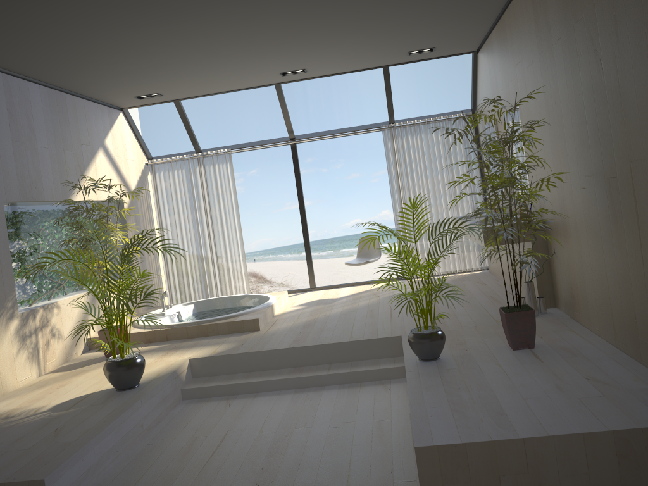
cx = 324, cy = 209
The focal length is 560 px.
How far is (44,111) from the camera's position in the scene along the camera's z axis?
18.3 ft

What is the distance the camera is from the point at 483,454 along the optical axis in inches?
100

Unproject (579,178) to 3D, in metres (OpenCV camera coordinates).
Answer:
(1.76, -0.21, 3.85)

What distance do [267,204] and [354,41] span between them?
12.4 metres

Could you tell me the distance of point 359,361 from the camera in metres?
4.67

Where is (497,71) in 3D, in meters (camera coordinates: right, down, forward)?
(1.82, -1.45, 5.90)

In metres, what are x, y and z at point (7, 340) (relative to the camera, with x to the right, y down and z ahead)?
(-2.61, 1.08, 4.62)

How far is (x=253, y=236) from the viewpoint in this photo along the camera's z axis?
17668 millimetres

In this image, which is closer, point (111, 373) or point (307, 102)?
point (111, 373)

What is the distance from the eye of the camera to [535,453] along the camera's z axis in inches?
99.1

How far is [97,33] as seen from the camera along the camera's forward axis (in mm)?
4451

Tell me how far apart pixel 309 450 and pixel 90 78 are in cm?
432

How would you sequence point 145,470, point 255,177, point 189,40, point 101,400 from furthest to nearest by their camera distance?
point 255,177
point 189,40
point 101,400
point 145,470

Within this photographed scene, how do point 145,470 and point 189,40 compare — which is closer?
point 145,470

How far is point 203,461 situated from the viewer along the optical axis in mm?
3362

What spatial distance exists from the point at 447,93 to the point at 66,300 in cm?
1402

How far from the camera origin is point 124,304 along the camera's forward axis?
3.88 m

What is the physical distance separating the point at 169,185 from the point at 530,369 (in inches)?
227

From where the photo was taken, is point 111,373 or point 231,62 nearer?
point 111,373

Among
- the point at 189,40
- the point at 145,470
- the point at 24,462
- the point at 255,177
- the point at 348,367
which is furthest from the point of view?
the point at 255,177

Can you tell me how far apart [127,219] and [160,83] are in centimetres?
184

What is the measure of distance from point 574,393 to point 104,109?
5981 millimetres

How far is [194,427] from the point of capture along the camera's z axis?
3932 mm
